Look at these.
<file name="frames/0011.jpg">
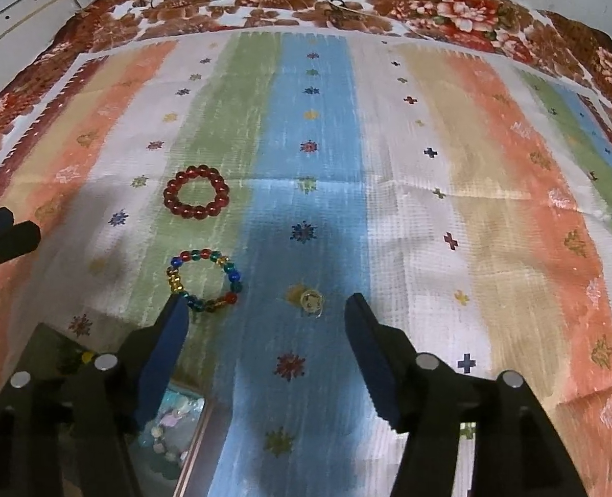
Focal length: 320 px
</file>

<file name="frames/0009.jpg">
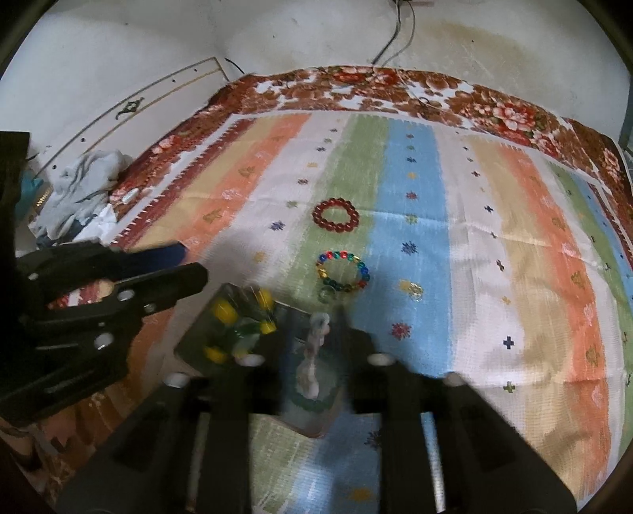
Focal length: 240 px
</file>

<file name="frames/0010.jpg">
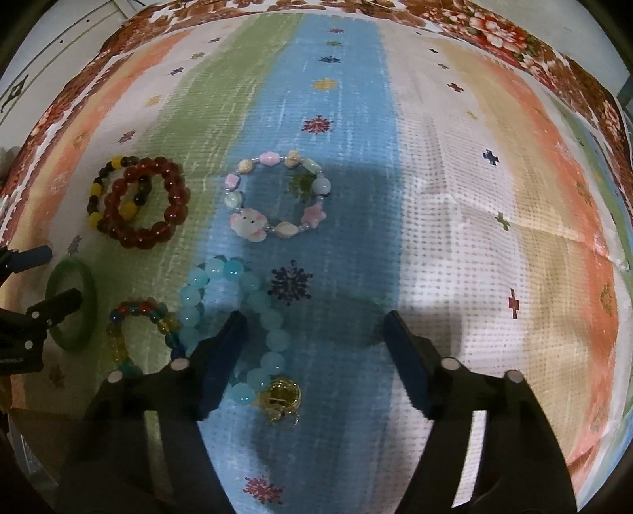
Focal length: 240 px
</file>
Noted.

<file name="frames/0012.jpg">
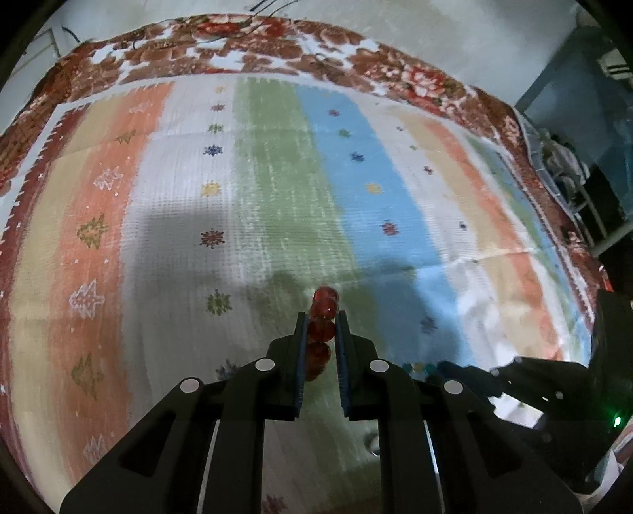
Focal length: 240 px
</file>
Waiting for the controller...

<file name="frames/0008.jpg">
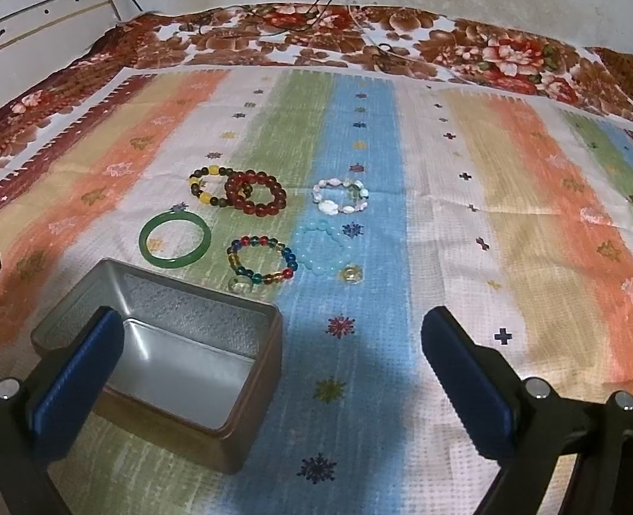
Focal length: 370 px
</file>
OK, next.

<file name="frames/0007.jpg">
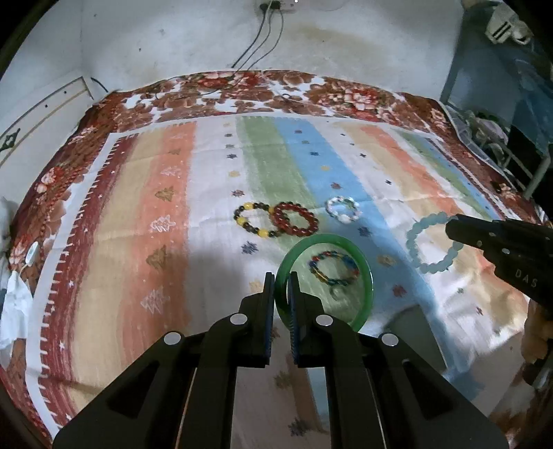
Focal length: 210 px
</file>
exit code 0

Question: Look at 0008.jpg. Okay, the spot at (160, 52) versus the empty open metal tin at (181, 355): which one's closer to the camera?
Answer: The empty open metal tin at (181, 355)

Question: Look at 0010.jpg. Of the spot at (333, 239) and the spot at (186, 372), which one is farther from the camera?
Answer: The spot at (333, 239)

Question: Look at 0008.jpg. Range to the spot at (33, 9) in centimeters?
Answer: 65.6 centimeters

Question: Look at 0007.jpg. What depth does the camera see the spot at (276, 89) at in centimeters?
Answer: 75.7 centimeters

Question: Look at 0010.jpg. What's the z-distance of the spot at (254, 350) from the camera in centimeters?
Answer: 11.0 centimeters

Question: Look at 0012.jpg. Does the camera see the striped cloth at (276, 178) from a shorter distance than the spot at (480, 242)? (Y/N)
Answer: Y

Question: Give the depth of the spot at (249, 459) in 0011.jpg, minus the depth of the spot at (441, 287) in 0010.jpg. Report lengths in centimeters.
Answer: 6.1 centimeters

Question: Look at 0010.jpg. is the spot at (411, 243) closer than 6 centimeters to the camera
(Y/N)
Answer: N

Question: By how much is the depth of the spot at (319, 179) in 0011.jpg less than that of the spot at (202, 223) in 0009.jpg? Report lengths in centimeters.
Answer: 7.2 centimeters

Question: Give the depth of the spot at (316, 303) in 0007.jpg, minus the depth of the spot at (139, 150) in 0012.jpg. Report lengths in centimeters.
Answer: -11.9 centimeters

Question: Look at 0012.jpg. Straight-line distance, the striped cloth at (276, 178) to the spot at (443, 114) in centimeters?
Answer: 66.3 centimeters

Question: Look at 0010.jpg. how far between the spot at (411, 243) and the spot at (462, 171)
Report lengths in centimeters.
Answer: 7.7 centimeters

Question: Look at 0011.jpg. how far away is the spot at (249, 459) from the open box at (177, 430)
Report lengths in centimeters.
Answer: 5.6 centimeters

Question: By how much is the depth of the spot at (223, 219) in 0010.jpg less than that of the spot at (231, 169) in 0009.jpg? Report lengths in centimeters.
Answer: 35.3 centimeters

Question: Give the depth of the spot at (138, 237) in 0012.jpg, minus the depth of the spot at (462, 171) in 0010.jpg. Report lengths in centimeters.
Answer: 3.0 centimeters

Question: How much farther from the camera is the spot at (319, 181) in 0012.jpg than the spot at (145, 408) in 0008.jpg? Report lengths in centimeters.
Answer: 10.8 centimeters

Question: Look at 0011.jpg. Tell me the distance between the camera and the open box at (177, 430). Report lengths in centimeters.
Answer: 18.6 centimeters

